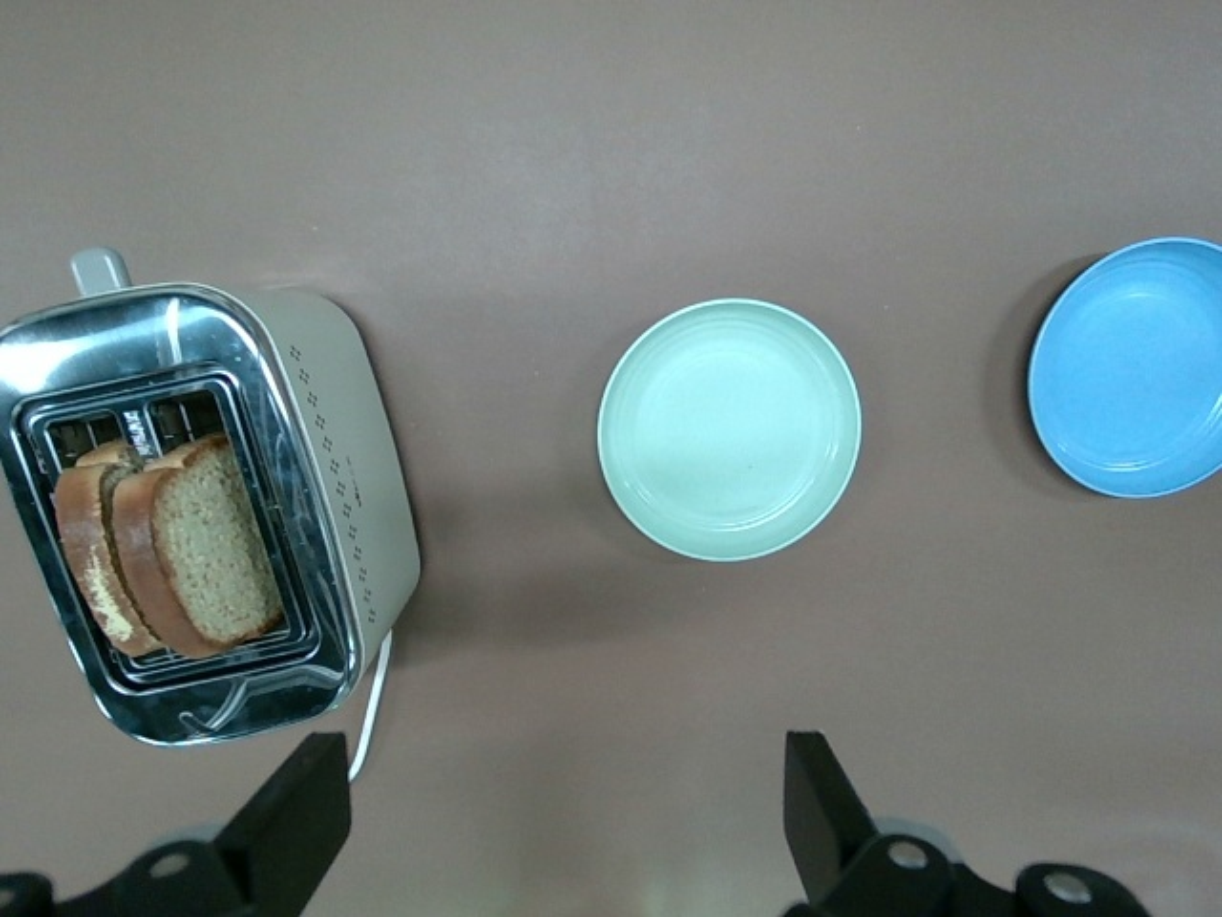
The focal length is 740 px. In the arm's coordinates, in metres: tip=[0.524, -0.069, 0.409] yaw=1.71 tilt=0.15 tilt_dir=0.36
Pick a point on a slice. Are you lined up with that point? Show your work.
Slice: at (193, 554)
Going straight down, the gripper lands at: (585, 423)
Offset right in the image ≈ -0.194 m
Offset up in the image ≈ -0.023 m
Image right, in the arm's axes = (cos(yaw), sin(yaw)) = (cos(1.71), sin(1.71)) = (-0.139, 0.990)
Image up, in the arm's axes = (-sin(yaw), cos(yaw)) = (-0.990, -0.139)
Move = offset right × image right + offset up × image up = -0.194 × (-0.139, 0.990) + (-0.023) × (-0.990, -0.139) = (0.050, -0.189) m
Goal = tip + move = (0.524, -0.069) + (0.050, -0.189) = (0.574, -0.258) m
Length of the move = √(0.050² + (-0.189)²) = 0.196 m
Lined up (within 0.02 m)? 0.196 ≥ 0.02, so no
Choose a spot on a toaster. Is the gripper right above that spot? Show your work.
Toaster: at (155, 367)
Going straight down, the gripper lands at: (585, 423)
Offset right in the image ≈ -0.213 m
Offset up in the image ≈ 0.067 m
Image right, in the arm's axes = (cos(yaw), sin(yaw)) = (cos(1.71), sin(1.71)) = (-0.139, 0.990)
Image up, in the arm's axes = (-sin(yaw), cos(yaw)) = (-0.990, -0.139)
Move = offset right × image right + offset up × image up = -0.213 × (-0.139, 0.990) + 0.067 × (-0.990, -0.139) = (-0.037, -0.220) m
Goal = tip + move = (0.524, -0.069) + (-0.037, -0.220) = (0.487, -0.289) m
Length of the move = √((-0.037)² + (-0.220)²) = 0.223 m
Lined up (within 0.02 m)? 0.223 ≥ 0.02, so no
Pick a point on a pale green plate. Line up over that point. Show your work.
Pale green plate: at (732, 409)
Going straight down, the gripper lands at: (585, 423)
Offset right in the image ≈ 0.113 m
Offset up in the image ≈ 0.007 m
Image right, in the arm's axes = (cos(yaw), sin(yaw)) = (cos(1.71), sin(1.71)) = (-0.139, 0.990)
Image up, in the arm's axes = (-sin(yaw), cos(yaw)) = (-0.990, -0.139)
Move = offset right × image right + offset up × image up = 0.113 × (-0.139, 0.990) + 0.007 × (-0.990, -0.139) = (-0.023, 0.111) m
Goal = tip + move = (0.524, -0.069) + (-0.023, 0.111) = (0.501, 0.042) m
Length of the move = √((-0.023)² + 0.111²) = 0.113 m
Lined up to begin with (within 0.02 m)? 0.113 ≥ 0.02, so no
